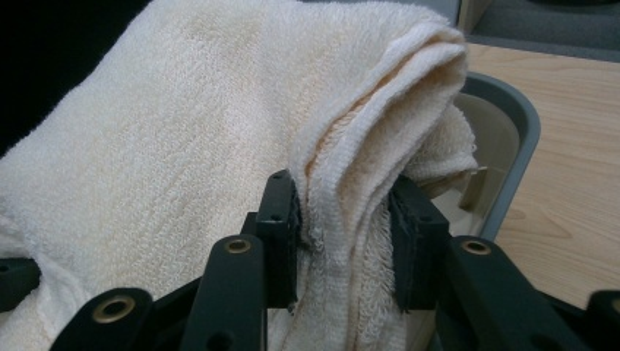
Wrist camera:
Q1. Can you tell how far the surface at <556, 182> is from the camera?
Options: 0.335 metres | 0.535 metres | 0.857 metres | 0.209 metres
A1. 0.209 metres

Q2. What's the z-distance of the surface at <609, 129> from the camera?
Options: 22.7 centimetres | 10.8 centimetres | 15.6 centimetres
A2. 22.7 centimetres

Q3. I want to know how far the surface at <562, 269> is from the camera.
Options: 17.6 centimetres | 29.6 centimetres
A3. 17.6 centimetres

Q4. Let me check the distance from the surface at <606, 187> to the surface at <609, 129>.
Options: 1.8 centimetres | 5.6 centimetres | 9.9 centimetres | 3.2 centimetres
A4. 5.6 centimetres

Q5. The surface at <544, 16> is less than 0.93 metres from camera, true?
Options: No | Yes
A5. No

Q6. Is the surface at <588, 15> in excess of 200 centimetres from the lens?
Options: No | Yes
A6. No

